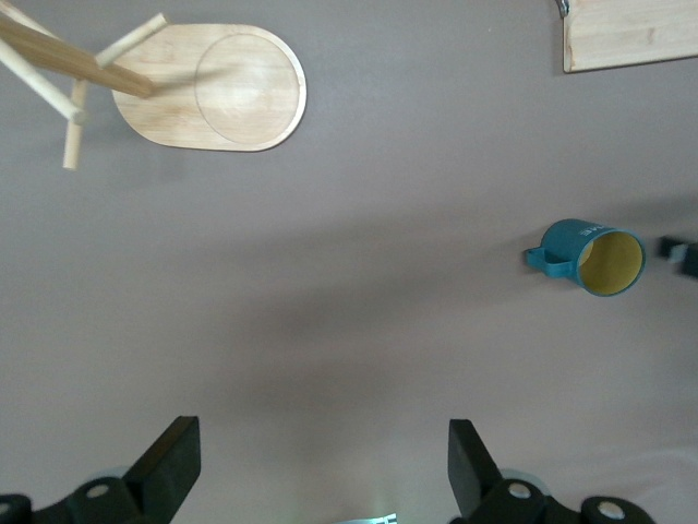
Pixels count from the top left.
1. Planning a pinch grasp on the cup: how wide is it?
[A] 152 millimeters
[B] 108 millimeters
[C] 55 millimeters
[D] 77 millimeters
D
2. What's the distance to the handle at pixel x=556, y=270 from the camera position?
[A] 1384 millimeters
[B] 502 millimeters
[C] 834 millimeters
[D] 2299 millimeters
B
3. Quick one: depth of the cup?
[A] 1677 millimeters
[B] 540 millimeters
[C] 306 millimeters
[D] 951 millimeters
B
